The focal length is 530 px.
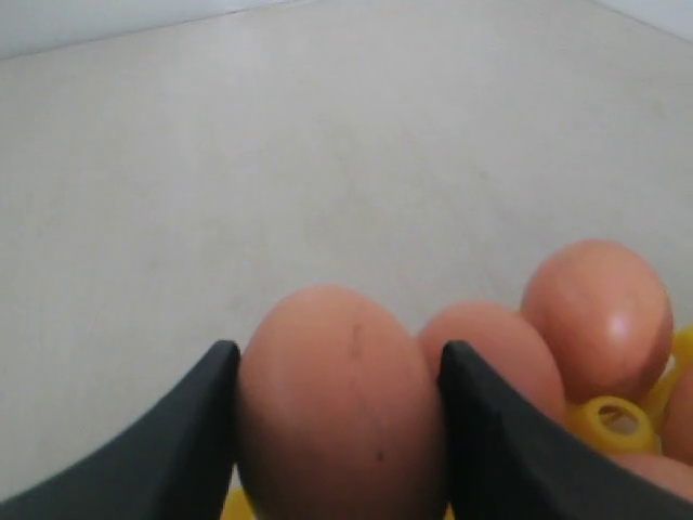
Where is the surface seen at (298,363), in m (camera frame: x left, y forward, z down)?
(0.008, 0.097, 0.023)

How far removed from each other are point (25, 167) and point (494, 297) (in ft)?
1.151

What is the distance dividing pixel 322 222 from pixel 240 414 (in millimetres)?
206

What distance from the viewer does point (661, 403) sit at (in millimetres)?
152

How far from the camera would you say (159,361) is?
0.237m

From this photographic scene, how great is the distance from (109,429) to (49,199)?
0.671 ft

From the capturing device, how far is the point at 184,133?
41.6cm

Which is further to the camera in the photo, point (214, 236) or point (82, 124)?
point (82, 124)

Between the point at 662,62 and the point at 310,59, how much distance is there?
0.300m

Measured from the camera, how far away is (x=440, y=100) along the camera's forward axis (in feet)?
1.353

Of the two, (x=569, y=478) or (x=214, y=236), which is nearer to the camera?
(x=569, y=478)

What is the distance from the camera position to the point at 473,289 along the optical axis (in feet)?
0.816

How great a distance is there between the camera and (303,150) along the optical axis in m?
0.374

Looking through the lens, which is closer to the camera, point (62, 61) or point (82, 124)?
point (82, 124)

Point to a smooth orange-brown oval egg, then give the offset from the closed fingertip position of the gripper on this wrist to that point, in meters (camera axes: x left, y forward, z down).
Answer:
[341,401], offset (0.000, -0.029, -0.004)

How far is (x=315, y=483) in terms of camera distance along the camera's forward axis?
8.8 cm

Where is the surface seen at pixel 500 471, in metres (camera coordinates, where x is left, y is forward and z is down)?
(-0.023, 0.079, 0.035)

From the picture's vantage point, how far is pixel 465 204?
303 mm
